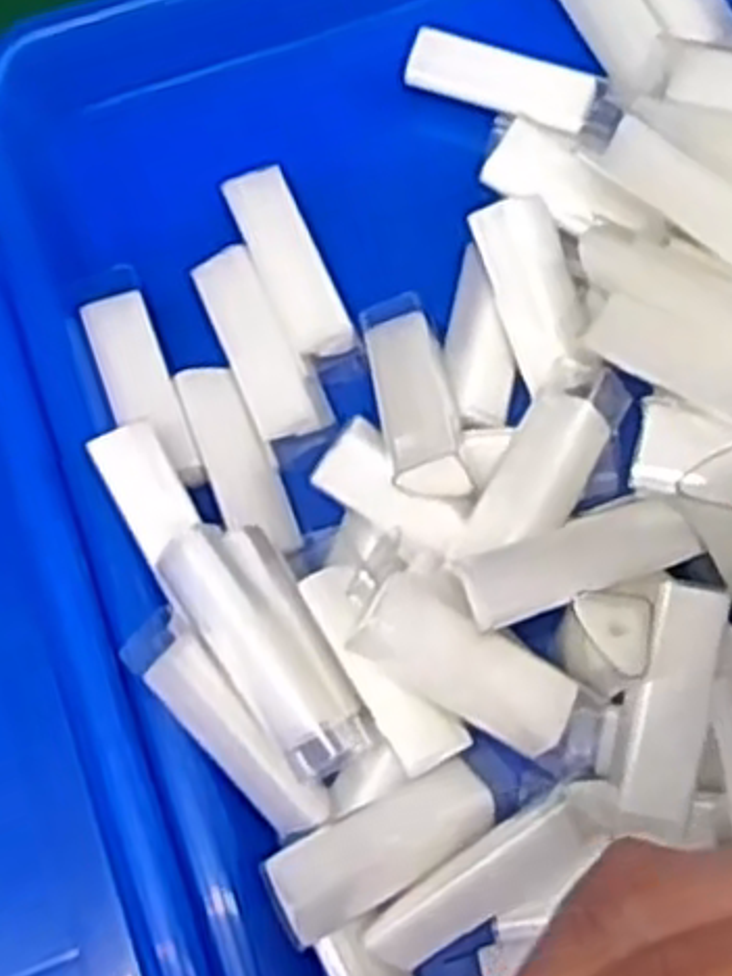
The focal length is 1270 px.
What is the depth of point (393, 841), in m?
0.305
